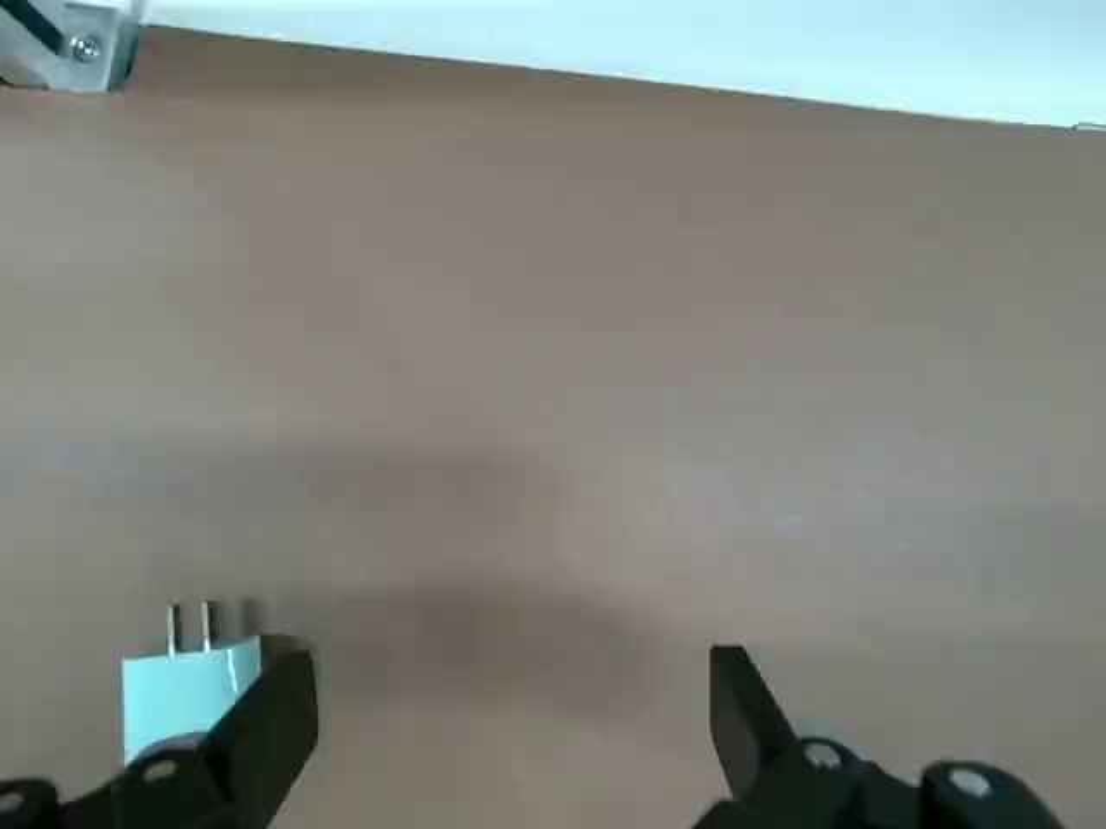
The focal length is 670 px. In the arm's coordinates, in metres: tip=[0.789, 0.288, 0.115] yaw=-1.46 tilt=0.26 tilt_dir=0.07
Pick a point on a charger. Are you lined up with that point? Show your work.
Charger: at (187, 683)
Where the gripper would land: (531, 596)
Offset right in the picture ≈ -0.122 m
Offset up in the picture ≈ -0.027 m
Picture right, in the arm's axes = (cos(yaw), sin(yaw)) = (cos(-1.46), sin(-1.46)) = (0.111, -0.994)
Picture up, in the arm's axes = (-sin(yaw), cos(yaw)) = (0.994, 0.111)
Move = offset right × picture right + offset up × picture up = -0.122 × (0.111, -0.994) + (-0.027) × (0.994, 0.111) = (-0.040, 0.118) m
New position = tip + move = (0.789, 0.288) + (-0.040, 0.118) = (0.749, 0.406) m
Length of the move = √((-0.040)² + 0.118²) = 0.125 m
Lined up (within 0.02 m)? 0.125 ≥ 0.02, so no
